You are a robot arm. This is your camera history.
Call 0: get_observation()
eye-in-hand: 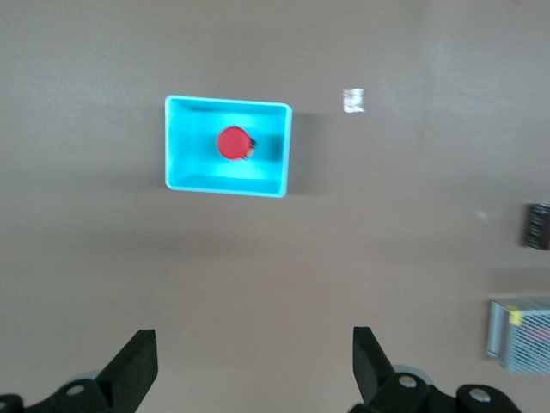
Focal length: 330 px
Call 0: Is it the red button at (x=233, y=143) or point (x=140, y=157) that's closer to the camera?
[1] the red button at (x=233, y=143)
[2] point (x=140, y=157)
1
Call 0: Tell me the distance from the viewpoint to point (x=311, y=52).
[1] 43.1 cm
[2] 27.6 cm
1
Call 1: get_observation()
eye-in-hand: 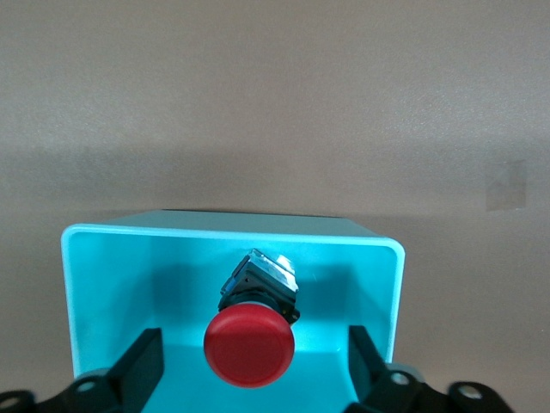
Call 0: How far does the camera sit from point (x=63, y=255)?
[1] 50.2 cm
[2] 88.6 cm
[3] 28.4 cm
1
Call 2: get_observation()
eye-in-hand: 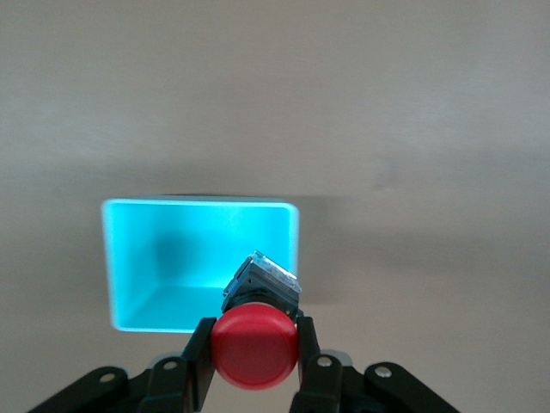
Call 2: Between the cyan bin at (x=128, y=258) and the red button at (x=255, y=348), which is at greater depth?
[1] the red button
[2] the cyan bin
2
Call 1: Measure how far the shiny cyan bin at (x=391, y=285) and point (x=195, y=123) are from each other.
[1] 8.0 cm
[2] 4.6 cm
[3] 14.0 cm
3
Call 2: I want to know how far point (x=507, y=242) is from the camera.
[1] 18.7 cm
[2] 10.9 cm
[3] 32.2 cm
3
